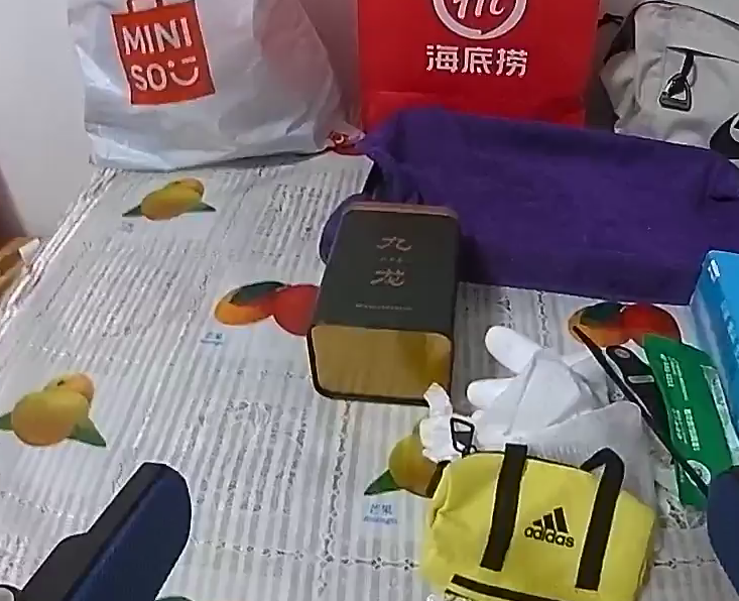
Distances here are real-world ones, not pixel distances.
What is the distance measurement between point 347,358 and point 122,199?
0.32 meters

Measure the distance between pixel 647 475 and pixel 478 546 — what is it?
10.3 cm

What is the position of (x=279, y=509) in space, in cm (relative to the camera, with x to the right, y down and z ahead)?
(-4.9, 10.9, 30.9)

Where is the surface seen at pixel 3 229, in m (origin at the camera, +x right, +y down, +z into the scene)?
(-0.571, -0.106, 0.835)

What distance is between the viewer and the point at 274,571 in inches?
11.15

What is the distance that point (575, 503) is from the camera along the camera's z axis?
0.27m

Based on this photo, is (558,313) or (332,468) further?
(558,313)

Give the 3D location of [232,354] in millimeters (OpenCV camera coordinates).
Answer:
(-90, 35, 399)

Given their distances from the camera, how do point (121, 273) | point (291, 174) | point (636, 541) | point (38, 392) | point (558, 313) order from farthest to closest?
1. point (291, 174)
2. point (121, 273)
3. point (558, 313)
4. point (38, 392)
5. point (636, 541)

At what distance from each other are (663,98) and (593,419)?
1.338 ft

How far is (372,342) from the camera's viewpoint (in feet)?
1.10

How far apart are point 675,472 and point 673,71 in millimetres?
435

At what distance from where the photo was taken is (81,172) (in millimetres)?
777

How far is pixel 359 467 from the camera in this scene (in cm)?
33.2

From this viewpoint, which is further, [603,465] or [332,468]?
[332,468]

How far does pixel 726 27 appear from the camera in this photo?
0.50 m

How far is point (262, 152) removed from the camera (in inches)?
22.34

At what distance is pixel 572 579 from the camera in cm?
25.2

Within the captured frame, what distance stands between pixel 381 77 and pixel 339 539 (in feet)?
1.45

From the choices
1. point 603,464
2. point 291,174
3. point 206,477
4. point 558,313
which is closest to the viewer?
point 603,464

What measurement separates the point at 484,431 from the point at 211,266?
0.26m

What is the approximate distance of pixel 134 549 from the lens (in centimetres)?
8.8
